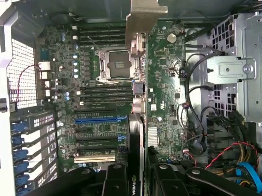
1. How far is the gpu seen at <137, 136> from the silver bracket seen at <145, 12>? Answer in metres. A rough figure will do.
0.08 metres
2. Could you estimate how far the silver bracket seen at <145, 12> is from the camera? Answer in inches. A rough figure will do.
5 inches
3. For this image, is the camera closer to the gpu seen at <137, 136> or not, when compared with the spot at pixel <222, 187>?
no
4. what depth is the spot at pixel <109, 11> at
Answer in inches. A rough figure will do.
13 inches
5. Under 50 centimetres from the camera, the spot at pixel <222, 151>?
yes
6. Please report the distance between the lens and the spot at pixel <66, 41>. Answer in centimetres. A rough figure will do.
39 centimetres
